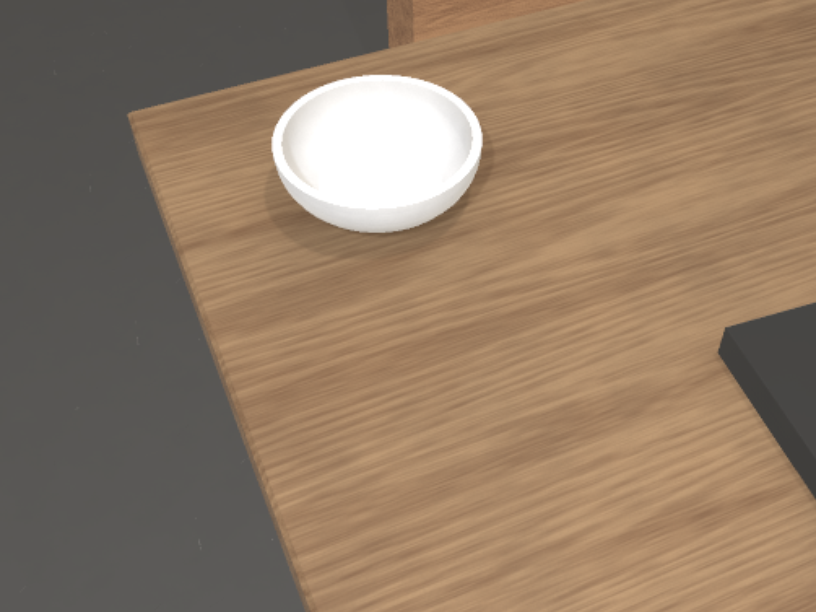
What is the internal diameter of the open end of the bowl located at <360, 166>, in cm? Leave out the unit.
8.0
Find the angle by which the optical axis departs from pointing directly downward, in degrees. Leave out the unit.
42
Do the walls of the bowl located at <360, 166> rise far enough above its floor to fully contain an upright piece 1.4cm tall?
Yes
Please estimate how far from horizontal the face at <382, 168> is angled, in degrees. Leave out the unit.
0
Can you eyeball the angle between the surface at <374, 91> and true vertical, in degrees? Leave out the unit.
8
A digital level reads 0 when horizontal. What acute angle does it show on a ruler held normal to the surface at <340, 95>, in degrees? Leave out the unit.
8
